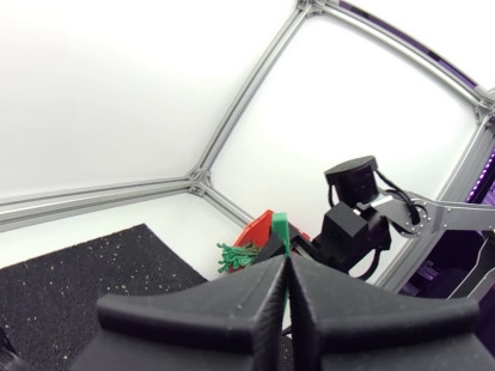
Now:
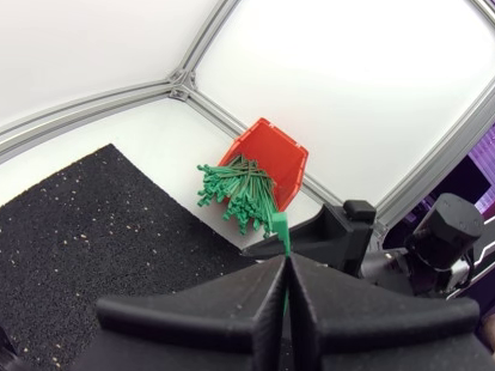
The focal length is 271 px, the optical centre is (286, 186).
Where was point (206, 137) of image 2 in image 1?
[221, 226]
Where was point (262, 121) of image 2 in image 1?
[269, 212]
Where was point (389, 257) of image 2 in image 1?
hidden
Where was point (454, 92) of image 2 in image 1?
[434, 166]
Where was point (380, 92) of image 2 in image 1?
hidden
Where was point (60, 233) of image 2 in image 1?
[104, 282]
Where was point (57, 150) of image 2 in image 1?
[99, 221]
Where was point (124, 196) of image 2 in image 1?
[157, 264]
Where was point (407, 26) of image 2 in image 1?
[385, 116]
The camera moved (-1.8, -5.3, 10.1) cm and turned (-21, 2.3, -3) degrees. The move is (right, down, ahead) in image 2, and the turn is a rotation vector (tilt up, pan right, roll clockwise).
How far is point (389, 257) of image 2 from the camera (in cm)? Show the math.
In image 1: hidden, so can't triangulate
Depth by eye ~ 24.5 cm
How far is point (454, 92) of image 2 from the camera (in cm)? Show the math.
In image 1: (434, 166)
Lens distortion: too large to triangulate
Depth by eye ~ 61.4 cm
